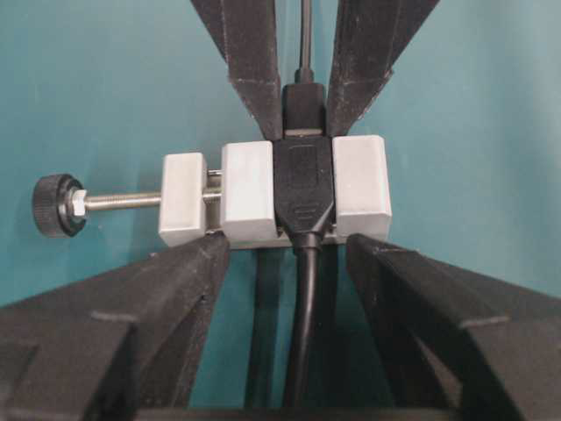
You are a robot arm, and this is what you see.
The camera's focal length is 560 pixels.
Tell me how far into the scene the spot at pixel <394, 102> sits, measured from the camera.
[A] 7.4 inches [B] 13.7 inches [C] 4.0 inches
A
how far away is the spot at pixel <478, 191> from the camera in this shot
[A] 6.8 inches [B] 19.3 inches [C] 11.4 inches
A
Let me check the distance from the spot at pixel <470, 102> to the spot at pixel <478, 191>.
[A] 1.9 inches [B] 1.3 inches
B
